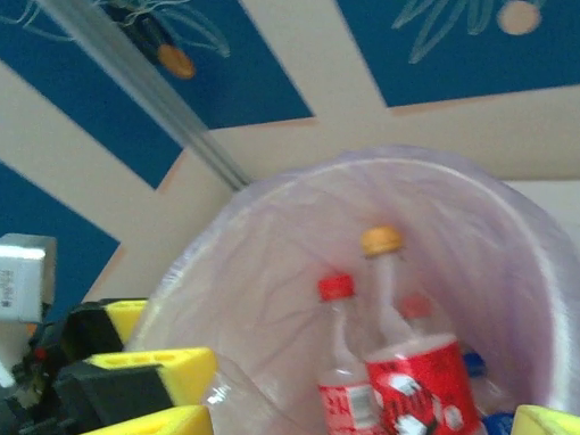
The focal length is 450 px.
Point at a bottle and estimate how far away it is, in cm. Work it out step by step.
Position in the image: (417, 374)
Edges: (375, 396), (465, 374)
Size in the image = √((465 - 375)² + (396 - 374)²) = 93 px
Actual size ≈ 6.4 cm
Distance = focal length × actual size / size in the image = 450 × 6.4 / 93 = 31.0 cm
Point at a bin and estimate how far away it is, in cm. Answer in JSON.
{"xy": [493, 257], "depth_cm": 28.1}
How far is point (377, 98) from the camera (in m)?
0.593
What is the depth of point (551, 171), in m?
0.587
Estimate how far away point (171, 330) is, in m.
0.301
